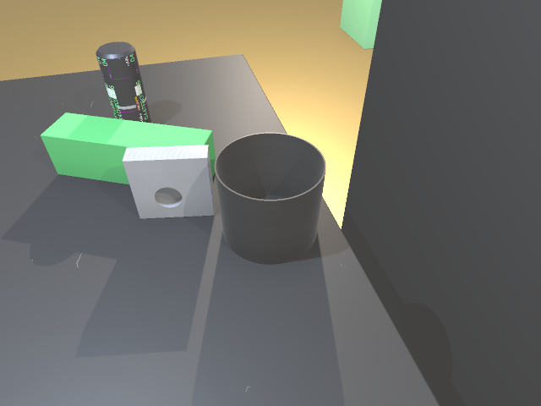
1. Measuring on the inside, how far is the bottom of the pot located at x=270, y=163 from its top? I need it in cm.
9.6
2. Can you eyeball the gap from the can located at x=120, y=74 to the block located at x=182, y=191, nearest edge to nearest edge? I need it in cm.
15.8
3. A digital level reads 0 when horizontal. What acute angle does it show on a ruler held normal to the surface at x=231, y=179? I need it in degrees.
1
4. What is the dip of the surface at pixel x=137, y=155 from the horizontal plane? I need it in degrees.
0
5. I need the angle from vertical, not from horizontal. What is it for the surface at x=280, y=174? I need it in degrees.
1
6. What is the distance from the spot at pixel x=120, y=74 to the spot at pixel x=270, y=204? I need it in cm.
32.6
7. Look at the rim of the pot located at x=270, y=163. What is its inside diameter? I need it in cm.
11.5
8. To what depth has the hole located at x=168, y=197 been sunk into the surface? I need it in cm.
1.3
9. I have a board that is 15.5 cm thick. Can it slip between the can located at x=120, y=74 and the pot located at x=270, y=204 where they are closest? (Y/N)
Y
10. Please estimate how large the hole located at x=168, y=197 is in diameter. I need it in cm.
3.2
